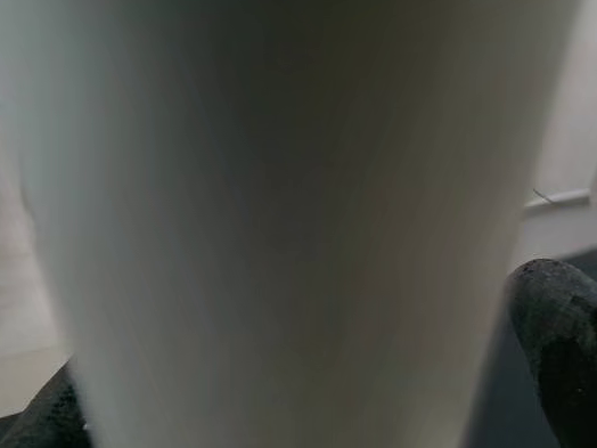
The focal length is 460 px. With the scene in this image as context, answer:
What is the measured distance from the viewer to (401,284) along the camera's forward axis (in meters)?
0.06

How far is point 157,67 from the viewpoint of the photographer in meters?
0.05

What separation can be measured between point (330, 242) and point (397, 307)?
13 millimetres

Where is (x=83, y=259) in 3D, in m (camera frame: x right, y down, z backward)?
(-0.027, 0.004, -0.059)

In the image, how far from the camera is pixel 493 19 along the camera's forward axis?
1.73 inches

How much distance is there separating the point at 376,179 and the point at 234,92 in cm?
1.7

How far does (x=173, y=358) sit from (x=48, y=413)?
2.3cm

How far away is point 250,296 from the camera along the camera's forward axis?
2.20 inches

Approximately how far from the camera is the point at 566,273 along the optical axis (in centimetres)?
8.7

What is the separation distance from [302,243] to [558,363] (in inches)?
2.02

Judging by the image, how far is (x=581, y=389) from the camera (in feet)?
0.22

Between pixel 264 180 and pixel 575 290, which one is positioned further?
pixel 575 290

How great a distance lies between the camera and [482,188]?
5.1 cm

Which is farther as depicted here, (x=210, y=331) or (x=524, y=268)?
(x=524, y=268)

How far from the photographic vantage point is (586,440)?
0.229ft

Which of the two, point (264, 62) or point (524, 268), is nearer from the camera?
point (264, 62)

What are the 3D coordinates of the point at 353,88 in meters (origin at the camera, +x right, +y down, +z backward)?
(0.005, -0.013, -0.044)

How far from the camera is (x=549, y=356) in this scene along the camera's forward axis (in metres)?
0.08

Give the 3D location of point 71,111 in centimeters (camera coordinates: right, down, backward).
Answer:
(-2.4, -1.2, -5.0)

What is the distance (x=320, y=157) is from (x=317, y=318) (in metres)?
0.02
